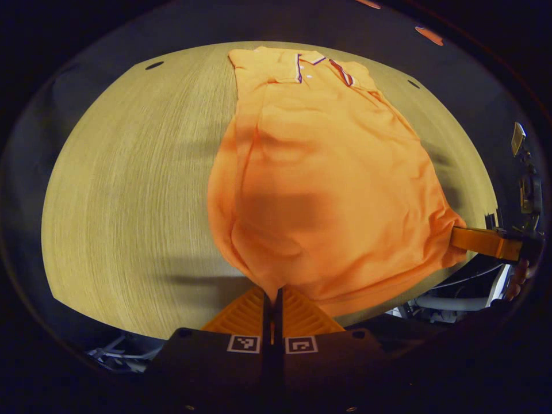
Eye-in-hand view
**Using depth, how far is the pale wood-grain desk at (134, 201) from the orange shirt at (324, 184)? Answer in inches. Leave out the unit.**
7.9

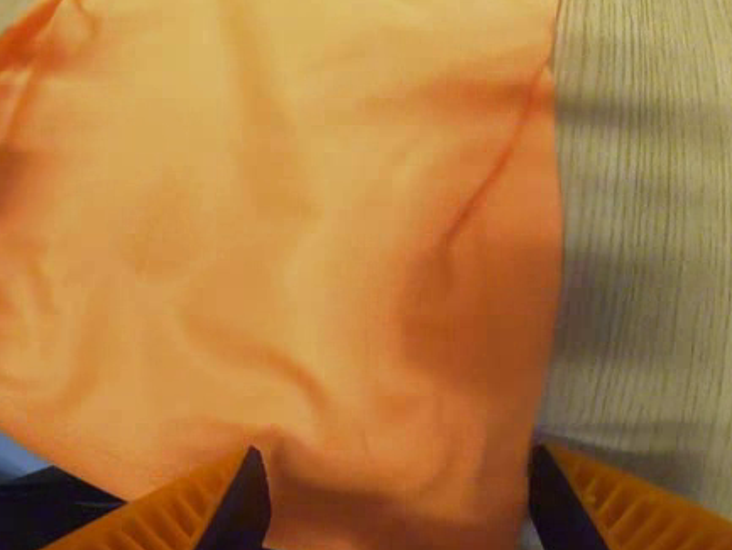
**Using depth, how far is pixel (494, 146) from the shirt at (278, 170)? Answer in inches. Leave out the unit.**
2.8

